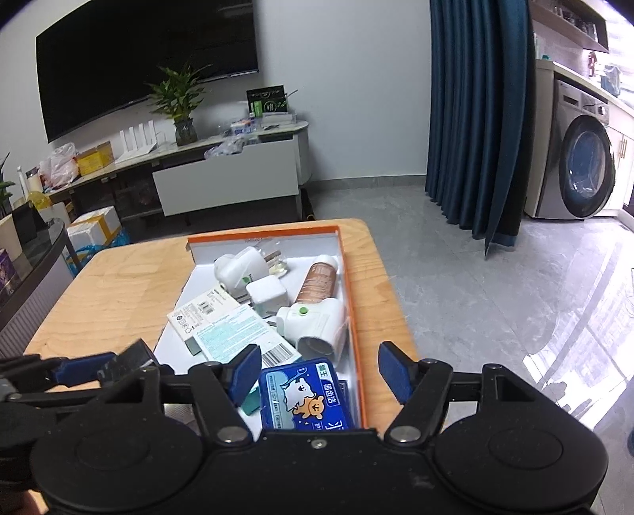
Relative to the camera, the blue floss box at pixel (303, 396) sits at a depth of 7.8 inches.
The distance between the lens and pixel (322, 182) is 65.2 inches.
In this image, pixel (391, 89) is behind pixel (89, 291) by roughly 35.2 inches.
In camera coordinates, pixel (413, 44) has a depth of 44.8 inches.
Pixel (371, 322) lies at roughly 12.9 inches from the camera.
